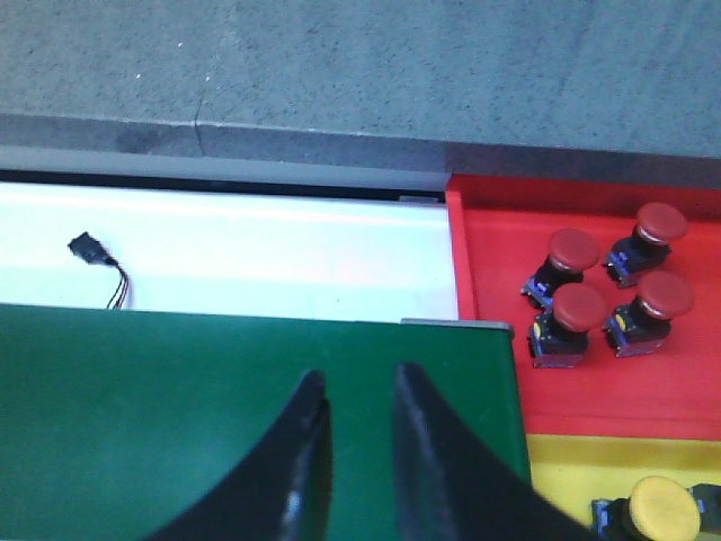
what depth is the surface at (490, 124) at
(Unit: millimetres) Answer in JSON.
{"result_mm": 464}

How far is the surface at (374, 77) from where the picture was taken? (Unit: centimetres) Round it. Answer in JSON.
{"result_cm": 50}

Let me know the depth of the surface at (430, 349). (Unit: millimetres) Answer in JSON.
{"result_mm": 365}

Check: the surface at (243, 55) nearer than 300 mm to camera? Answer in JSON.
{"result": false}

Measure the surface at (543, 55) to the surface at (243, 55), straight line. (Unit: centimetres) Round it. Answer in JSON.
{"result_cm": 28}

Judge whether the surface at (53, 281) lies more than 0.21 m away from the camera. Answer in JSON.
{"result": true}

